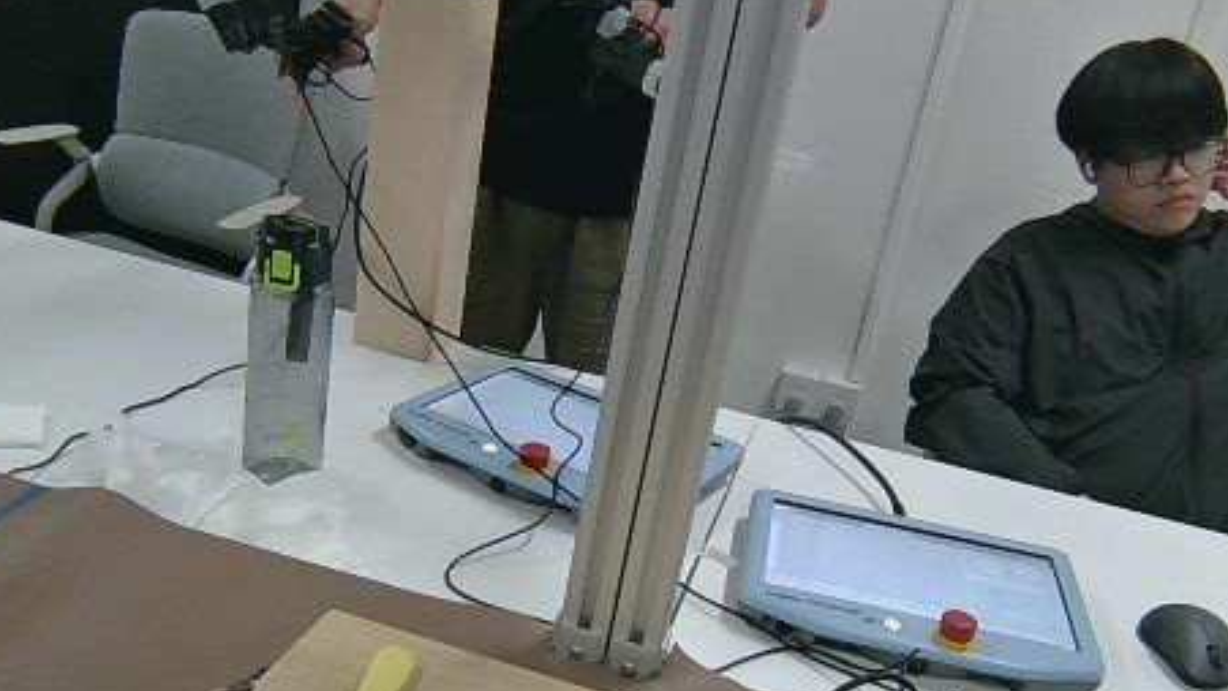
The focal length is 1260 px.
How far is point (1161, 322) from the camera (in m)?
1.72
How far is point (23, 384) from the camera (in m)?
1.20
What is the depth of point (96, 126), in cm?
263.2
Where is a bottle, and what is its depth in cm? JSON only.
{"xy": [295, 251], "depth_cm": 100.1}
